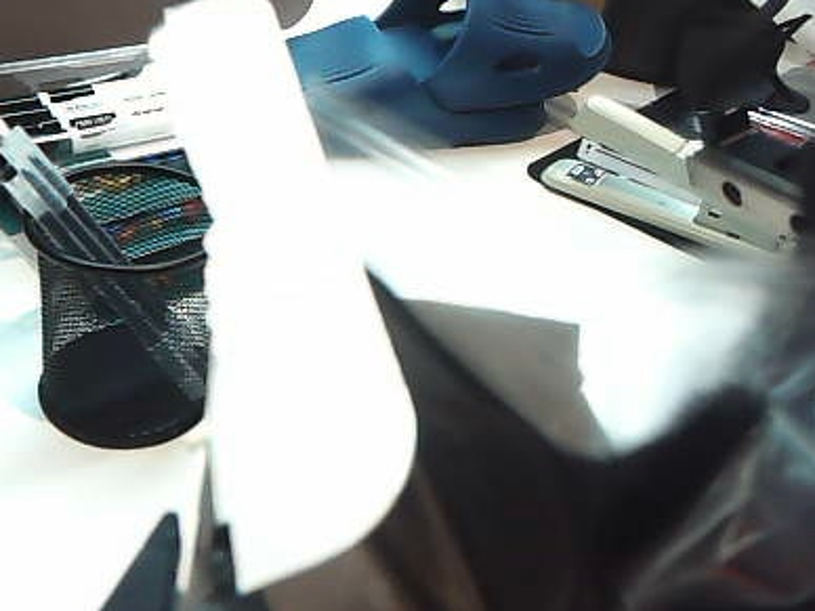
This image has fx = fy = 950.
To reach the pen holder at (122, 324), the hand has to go left.
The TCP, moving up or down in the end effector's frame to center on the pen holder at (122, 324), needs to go 21 centimetres down.
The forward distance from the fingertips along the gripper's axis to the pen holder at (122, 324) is 30 centimetres.
